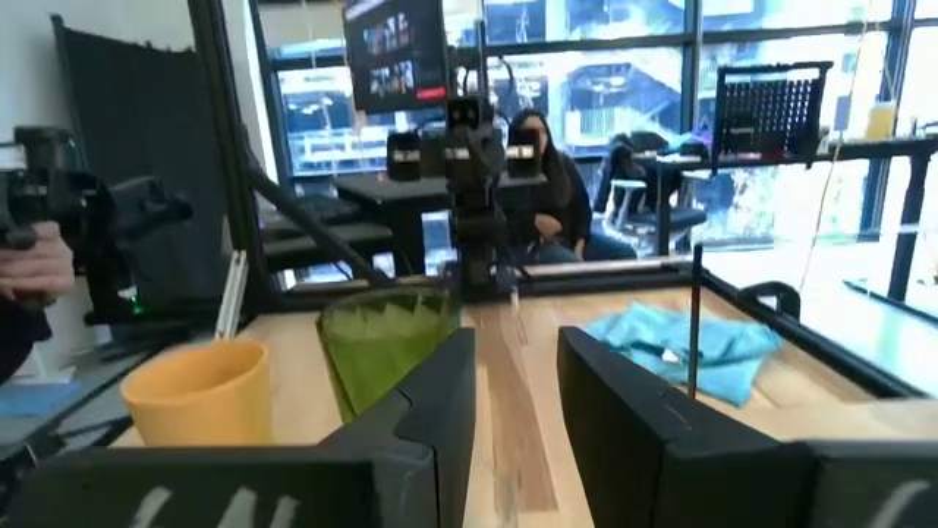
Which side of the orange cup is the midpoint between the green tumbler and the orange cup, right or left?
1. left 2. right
2
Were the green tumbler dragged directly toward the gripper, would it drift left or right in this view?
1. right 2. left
1
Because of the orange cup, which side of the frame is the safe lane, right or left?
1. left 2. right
2
